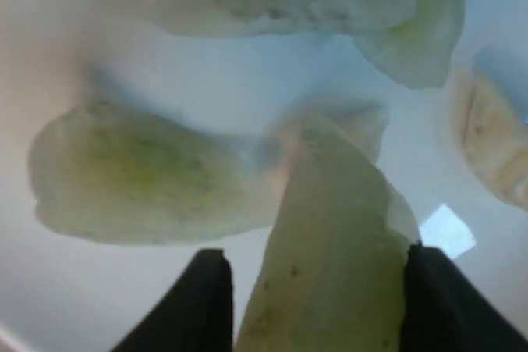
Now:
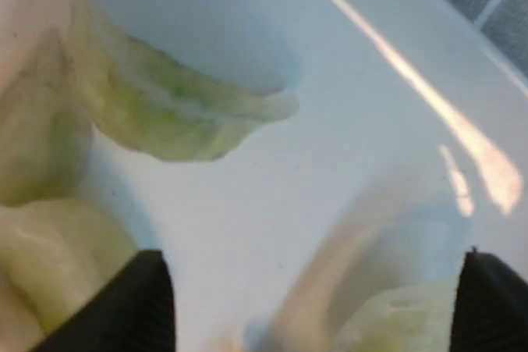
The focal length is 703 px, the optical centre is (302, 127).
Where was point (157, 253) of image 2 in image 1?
on the gripper
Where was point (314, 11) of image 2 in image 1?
out of view
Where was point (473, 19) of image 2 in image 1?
out of view
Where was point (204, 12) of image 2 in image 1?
out of view
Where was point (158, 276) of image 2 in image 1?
on the gripper
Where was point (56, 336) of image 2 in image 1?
on the gripper
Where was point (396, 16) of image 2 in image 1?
out of view
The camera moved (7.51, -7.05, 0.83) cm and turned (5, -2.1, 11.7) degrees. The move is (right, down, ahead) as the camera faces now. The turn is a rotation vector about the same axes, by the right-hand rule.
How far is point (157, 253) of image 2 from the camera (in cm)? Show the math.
In image 1: it moves with the camera, so can't triangulate
Depth ≈ 11.4 cm
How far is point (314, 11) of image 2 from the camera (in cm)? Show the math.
In image 1: out of view, so can't triangulate
Depth ≈ 17.8 cm
